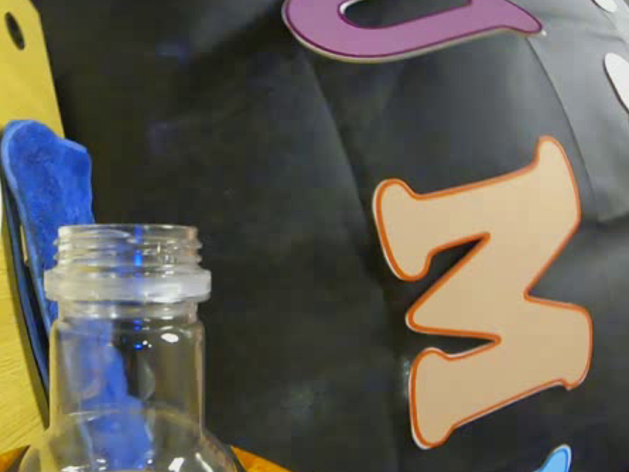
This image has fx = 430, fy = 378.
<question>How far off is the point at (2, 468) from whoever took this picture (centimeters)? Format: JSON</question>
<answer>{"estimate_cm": 8.2}</answer>
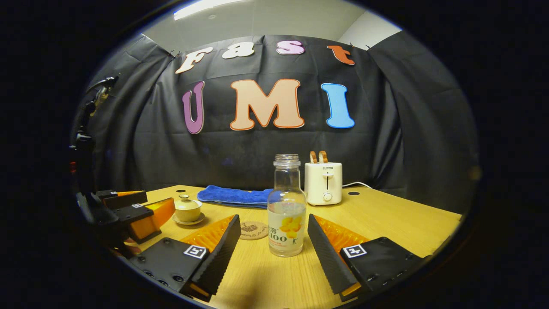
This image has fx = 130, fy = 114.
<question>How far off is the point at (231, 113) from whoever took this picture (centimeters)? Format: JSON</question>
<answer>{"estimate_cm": 57.7}</answer>
